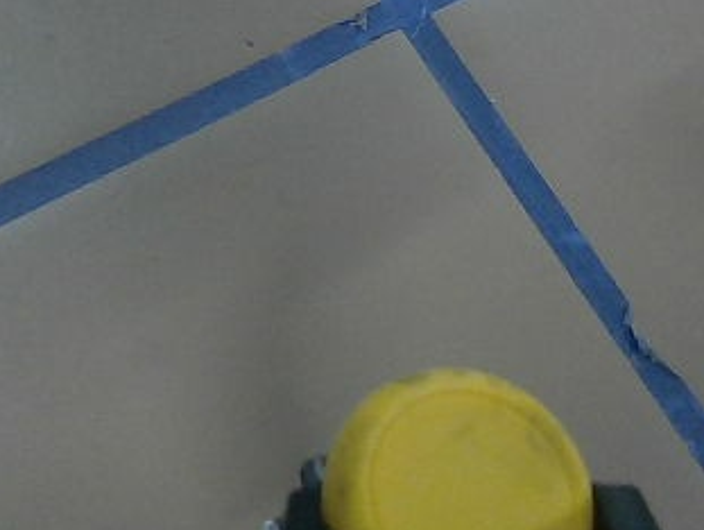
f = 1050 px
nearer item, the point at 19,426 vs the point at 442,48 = point at 19,426
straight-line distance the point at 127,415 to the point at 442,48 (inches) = 5
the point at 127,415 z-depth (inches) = 10
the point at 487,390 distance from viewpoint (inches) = 6
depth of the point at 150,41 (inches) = 11
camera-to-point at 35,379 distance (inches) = 10
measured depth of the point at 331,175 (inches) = 11
